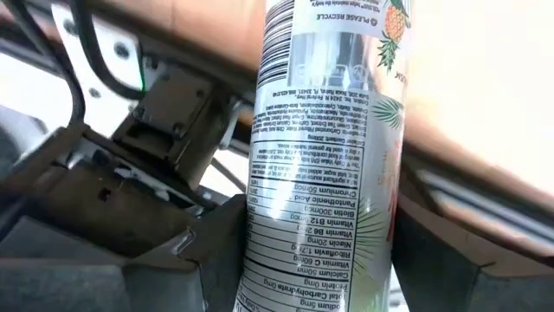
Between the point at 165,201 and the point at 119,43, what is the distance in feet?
0.371

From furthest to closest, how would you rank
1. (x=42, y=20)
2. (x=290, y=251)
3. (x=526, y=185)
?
(x=526, y=185), (x=42, y=20), (x=290, y=251)

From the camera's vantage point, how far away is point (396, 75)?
85 millimetres

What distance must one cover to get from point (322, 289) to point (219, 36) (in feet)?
0.516

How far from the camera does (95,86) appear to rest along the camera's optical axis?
0.193 meters

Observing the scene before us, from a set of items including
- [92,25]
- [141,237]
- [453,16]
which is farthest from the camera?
[92,25]

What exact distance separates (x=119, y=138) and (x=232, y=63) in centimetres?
8.8

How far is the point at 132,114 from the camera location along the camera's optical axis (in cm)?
14.0

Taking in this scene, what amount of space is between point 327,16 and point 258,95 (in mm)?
33

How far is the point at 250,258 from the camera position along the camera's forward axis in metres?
0.085

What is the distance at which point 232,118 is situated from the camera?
172 millimetres

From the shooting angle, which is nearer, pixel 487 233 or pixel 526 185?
pixel 526 185

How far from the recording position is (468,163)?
202mm

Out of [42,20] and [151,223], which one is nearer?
[151,223]

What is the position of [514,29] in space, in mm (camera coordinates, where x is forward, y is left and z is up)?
(127, -108, 59)

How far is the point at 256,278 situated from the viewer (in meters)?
0.082

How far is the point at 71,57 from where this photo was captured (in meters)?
0.179

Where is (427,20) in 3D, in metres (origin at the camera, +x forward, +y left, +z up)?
(0.134, -0.071, 0.067)

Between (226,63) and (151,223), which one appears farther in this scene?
(226,63)

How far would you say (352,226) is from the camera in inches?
2.99

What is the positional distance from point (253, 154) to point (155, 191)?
54 mm

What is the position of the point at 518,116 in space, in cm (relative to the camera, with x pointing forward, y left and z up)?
(16.1, -13.9, 2.5)
